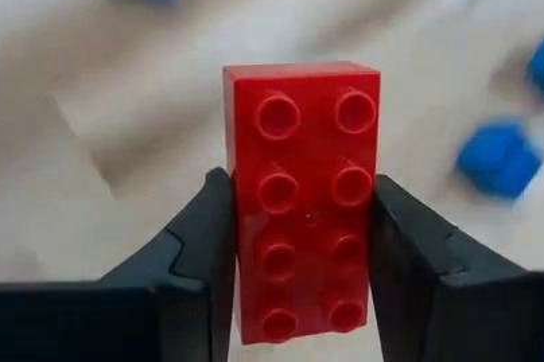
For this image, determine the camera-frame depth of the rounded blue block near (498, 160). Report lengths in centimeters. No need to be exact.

23 cm

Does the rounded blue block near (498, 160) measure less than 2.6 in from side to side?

Yes

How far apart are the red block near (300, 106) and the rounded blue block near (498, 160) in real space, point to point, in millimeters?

191 mm

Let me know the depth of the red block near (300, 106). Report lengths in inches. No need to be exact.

4 in

